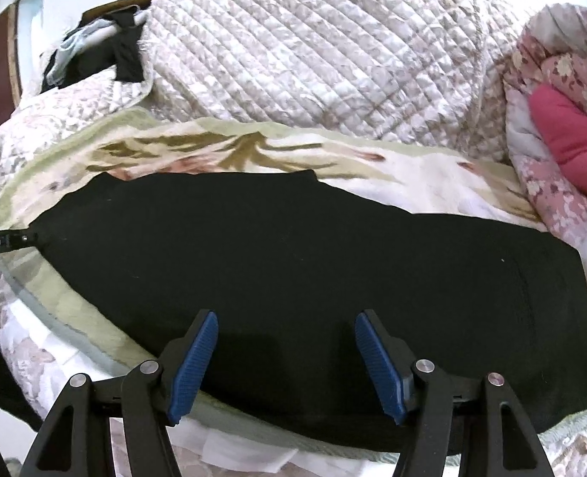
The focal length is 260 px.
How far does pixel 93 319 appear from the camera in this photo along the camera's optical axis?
138 millimetres

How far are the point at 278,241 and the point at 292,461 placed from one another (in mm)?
145

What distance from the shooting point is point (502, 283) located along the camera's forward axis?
0.140 metres

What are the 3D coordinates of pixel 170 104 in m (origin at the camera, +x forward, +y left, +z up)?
(0.544, 0.304, 0.341)

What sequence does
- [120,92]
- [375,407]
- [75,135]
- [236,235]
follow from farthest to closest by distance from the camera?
[120,92], [75,135], [236,235], [375,407]

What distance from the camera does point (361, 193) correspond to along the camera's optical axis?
10.83 inches

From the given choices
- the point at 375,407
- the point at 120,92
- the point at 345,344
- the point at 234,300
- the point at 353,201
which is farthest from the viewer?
the point at 120,92

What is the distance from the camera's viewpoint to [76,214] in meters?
0.230

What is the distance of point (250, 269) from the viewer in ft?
0.557

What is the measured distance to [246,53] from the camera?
463 millimetres

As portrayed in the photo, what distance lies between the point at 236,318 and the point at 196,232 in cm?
9.1

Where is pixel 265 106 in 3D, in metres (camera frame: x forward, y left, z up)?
(0.498, 0.056, 0.276)

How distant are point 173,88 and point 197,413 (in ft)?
2.168

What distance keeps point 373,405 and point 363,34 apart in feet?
1.824

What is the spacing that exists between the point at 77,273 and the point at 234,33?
57.5 cm

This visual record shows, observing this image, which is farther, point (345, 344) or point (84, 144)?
point (84, 144)

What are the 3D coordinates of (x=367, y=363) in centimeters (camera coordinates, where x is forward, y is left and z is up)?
(9.5, -3.1, -5.0)

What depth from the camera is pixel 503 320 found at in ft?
0.391

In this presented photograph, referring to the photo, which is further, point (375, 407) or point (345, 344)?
point (345, 344)

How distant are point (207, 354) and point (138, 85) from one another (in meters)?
0.731

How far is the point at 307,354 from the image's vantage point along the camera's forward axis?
123 millimetres

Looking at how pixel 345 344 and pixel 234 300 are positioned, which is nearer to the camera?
pixel 345 344

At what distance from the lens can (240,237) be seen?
196mm
